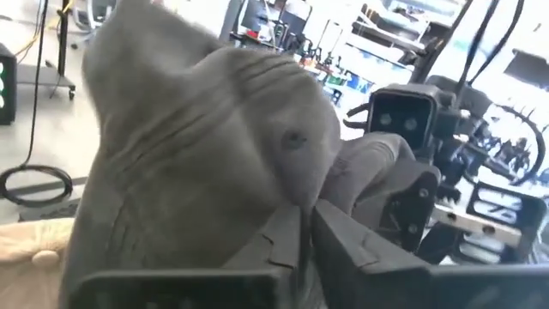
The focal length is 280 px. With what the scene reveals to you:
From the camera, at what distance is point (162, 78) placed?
4.02 inches

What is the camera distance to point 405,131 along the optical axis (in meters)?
0.214

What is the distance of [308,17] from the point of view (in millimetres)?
3945

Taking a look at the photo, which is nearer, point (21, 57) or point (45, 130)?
point (45, 130)

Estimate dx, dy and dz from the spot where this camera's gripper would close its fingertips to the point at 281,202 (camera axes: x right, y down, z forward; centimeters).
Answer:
(-0.8, -0.2, -0.7)

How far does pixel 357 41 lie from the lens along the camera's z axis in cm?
402.2

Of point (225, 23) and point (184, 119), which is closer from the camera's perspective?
point (184, 119)

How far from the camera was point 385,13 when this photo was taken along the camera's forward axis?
3894mm

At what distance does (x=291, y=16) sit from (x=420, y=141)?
421.2 cm

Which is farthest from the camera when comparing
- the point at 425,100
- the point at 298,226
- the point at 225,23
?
the point at 225,23

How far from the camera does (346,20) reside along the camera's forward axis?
3.969 metres

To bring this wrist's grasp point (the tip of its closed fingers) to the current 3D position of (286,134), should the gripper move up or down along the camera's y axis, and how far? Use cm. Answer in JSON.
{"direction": "up", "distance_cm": 2.8}

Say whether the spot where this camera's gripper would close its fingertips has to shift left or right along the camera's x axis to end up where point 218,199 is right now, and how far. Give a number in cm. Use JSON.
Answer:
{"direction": "left", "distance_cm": 3.2}

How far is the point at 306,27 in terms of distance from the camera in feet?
13.106

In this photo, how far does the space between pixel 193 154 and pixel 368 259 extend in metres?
0.070

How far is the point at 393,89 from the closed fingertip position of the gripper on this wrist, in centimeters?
14.7

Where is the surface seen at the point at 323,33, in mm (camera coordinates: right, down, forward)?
(683, -1797, 4021)

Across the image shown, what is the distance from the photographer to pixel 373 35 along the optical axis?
3963 millimetres

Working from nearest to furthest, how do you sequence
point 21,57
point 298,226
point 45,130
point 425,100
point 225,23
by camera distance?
point 298,226, point 425,100, point 45,130, point 21,57, point 225,23

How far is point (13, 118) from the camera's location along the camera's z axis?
2.001m

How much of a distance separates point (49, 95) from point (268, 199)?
3253mm

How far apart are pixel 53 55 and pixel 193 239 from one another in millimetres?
3431

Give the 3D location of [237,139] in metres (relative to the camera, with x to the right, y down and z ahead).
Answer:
(-0.015, -0.007, 0.103)

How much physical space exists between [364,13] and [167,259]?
14.928 feet

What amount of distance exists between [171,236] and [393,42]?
4.513 meters

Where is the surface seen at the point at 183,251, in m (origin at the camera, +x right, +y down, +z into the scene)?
(-0.036, 0.036, 0.105)

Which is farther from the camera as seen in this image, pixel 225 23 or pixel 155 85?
pixel 225 23
